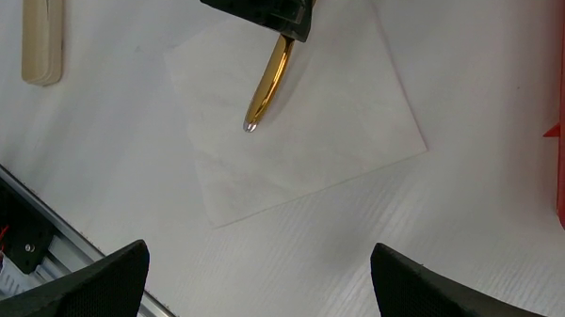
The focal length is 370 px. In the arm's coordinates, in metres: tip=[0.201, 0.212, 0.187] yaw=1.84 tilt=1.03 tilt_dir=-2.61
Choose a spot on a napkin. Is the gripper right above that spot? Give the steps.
Napkin: pixel (337, 123)
Where the gripper would land: (344, 245)
Error right in the image ≈ -0.004 m
Error up in the image ≈ 0.103 m
Image right, in the arm's axes = (cos(yaw), sin(yaw)) = (cos(1.84), sin(1.84)) = (-0.266, 0.964)
Image up, in the arm's axes = (-sin(yaw), cos(yaw)) = (-0.964, -0.266)
Move = error right × image right + error up × image up = -0.004 × (-0.266, 0.964) + 0.103 × (-0.964, -0.266) = (-0.098, -0.031) m
New position = tip + move = (0.201, 0.212) + (-0.098, -0.031) = (0.103, 0.181) m
Distance to move = √((-0.098)² + (-0.031)²) = 0.103 m
Lined up (within 0.02 m)? 0.103 ≥ 0.02, so no
